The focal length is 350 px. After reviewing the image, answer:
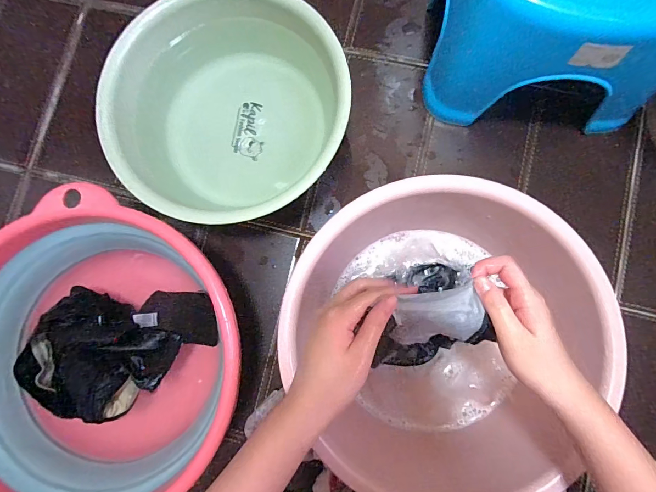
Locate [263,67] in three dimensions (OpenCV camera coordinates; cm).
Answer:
(-9.5, -26.6, 52.5)

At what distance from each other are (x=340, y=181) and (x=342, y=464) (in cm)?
36.8

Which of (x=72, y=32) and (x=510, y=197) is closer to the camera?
(x=510, y=197)

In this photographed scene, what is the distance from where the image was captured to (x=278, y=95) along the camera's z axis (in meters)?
0.524

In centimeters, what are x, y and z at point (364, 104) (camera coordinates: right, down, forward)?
(6.0, -22.5, 55.9)

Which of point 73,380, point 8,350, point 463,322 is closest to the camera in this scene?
point 463,322

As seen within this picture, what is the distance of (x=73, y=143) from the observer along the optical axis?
0.620 metres

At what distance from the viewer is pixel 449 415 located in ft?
1.552

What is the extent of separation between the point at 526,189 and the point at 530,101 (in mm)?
131

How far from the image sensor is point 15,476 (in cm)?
42.7

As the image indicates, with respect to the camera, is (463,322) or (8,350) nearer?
(463,322)

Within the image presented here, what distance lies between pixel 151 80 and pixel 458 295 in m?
0.470

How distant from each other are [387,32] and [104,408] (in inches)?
25.94

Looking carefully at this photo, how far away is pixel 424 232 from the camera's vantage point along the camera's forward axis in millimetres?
498

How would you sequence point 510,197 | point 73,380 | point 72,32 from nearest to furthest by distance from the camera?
1. point 510,197
2. point 73,380
3. point 72,32

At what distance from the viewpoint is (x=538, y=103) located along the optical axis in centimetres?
51.5

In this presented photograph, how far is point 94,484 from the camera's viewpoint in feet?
1.355

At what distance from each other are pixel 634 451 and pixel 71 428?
2.032 feet

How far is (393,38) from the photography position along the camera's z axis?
1.866ft

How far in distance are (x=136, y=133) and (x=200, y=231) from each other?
0.495 ft

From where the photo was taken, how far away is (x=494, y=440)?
0.416 metres

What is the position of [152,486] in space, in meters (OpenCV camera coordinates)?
(-0.197, 0.271, 0.407)
